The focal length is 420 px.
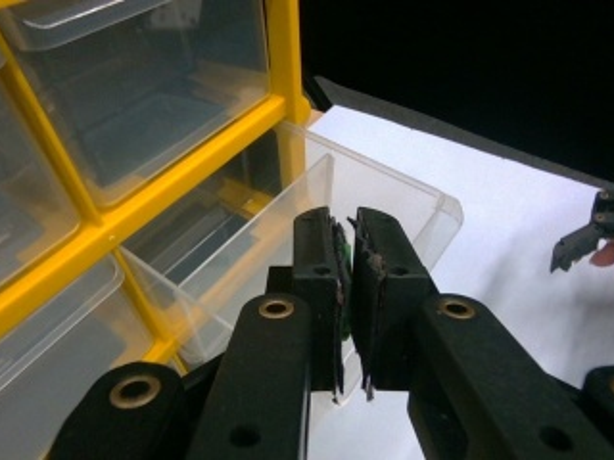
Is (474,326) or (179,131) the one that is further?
(179,131)

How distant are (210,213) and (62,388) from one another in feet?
0.52

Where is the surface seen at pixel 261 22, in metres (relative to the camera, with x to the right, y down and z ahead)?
(-0.022, -0.103, 0.206)

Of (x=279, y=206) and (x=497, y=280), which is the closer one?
(x=279, y=206)

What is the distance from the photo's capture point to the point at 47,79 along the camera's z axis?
13.4 cm

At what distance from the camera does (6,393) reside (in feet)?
0.55

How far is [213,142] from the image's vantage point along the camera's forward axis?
8.21 inches

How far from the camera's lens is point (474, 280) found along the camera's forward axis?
404 mm

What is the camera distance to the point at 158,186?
0.610ft

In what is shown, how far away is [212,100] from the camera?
199 millimetres

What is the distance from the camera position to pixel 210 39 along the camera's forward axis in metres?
0.18

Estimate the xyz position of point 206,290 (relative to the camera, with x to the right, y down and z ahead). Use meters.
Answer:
(-0.047, 0.028, 0.194)

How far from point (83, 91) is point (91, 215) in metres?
0.05

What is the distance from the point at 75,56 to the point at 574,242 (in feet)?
1.03

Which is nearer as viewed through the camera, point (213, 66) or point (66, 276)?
point (66, 276)

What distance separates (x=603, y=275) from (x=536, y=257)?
0.06 meters

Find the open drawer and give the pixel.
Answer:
[377,206]

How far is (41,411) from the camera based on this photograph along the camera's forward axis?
186 millimetres
